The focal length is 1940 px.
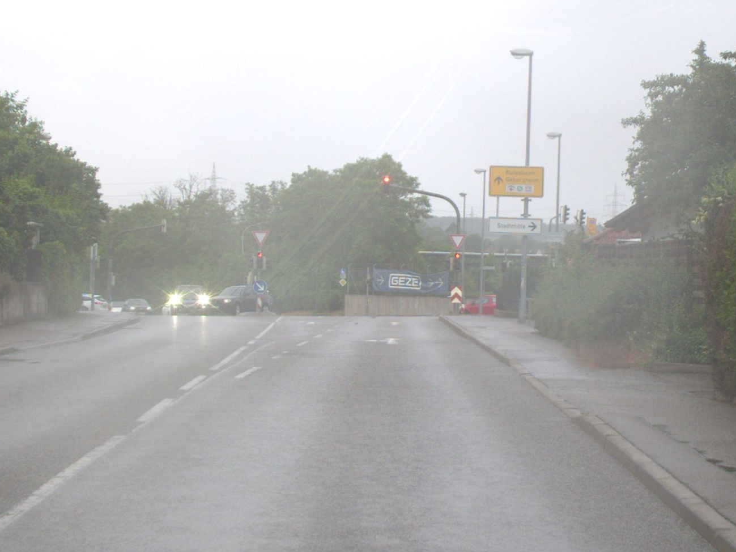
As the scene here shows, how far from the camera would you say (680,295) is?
91.5ft

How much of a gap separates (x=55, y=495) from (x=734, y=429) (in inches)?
245

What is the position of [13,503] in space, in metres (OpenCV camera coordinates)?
(-2.15, 1.37, 11.79)

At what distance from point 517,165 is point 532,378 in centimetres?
3223

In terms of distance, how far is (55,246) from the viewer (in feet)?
165

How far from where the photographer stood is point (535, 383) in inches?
925

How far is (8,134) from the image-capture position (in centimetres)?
6292

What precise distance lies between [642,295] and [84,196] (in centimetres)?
2977

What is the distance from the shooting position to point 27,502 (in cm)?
1187

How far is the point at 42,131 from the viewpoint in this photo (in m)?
75.9

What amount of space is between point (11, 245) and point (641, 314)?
714 inches

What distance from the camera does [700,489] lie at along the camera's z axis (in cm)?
1192

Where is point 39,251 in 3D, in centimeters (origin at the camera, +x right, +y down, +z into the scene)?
(-746, -56, 4423)

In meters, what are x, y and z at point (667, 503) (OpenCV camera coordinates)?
(1.86, 1.40, 12.00)

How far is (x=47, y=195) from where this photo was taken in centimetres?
5346

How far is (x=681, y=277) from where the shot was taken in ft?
95.4
